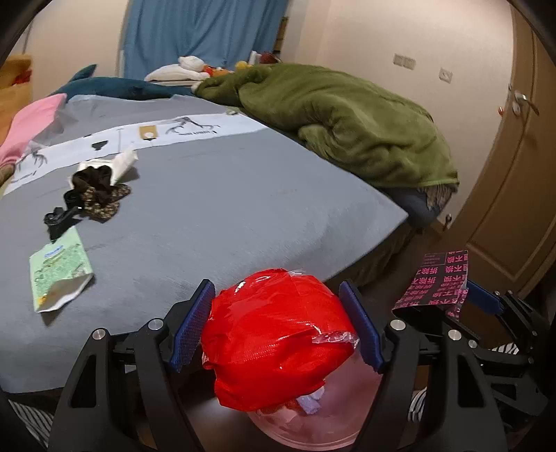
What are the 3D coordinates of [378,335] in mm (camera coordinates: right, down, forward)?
(38, 41, 67)

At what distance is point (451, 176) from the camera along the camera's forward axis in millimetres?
406

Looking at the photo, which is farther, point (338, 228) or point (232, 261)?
point (338, 228)

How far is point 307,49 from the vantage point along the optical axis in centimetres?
143.2

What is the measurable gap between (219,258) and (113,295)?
0.130 metres

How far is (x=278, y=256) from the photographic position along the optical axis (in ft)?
0.855

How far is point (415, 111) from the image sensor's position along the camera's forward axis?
0.505 m

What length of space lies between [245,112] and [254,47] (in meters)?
1.541

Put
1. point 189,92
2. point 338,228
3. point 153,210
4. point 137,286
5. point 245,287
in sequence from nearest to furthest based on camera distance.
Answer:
point 245,287, point 137,286, point 153,210, point 338,228, point 189,92

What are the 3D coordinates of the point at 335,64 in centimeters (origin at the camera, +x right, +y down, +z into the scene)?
(50.7, -145.1, 145.2)

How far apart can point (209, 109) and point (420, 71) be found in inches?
55.24

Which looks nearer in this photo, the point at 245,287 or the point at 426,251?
the point at 245,287

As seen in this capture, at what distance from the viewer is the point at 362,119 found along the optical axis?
414 millimetres

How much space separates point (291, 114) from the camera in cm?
60.0

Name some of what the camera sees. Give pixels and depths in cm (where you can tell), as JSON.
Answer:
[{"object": "pink bin", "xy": [306, 431]}, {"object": "black clip", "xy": [58, 218]}, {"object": "green blanket", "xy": [348, 122], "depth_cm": 41.2}, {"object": "white packet", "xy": [118, 163], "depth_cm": 30.8}, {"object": "wooden door", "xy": [514, 181]}, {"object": "grey bed", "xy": [215, 216], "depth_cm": 29.0}]

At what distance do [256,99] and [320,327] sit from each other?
2.911ft

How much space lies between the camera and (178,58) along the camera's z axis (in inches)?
54.64

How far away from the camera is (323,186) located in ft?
1.304
